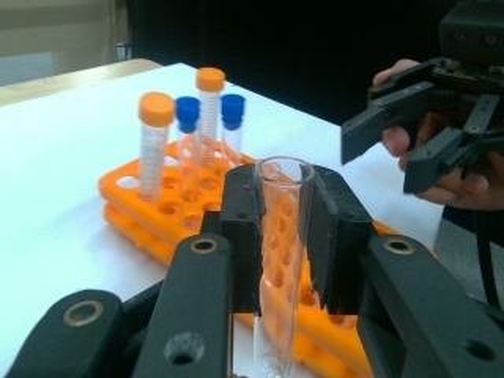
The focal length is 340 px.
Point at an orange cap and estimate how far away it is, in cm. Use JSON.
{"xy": [156, 103], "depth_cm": 19.5}
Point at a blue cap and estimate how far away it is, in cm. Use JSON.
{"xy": [232, 101], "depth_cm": 21.5}
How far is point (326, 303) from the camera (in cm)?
8.4
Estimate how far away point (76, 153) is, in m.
0.361
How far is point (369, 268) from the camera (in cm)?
7.2
